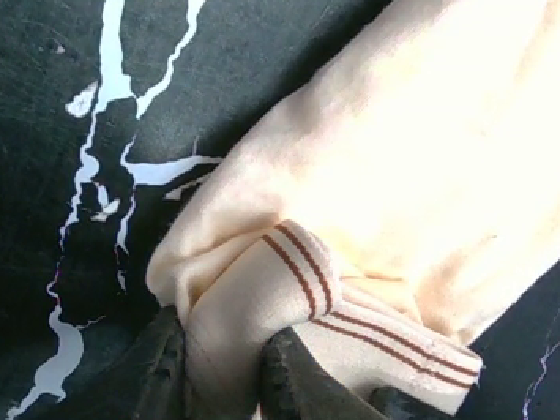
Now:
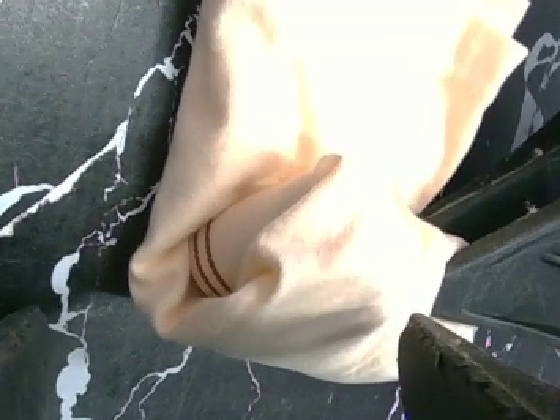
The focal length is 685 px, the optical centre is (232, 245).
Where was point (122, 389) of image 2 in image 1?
hidden
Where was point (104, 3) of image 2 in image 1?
out of view
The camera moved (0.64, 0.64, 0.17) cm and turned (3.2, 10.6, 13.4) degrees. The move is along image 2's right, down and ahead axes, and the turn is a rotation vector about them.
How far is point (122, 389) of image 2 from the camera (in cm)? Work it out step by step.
Match in image 1: hidden, so can't triangulate
Estimated depth ~ 17.0 cm
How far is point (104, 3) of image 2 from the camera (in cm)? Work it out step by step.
Match in image 1: out of view, so can't triangulate
Estimated depth ~ 14.0 cm
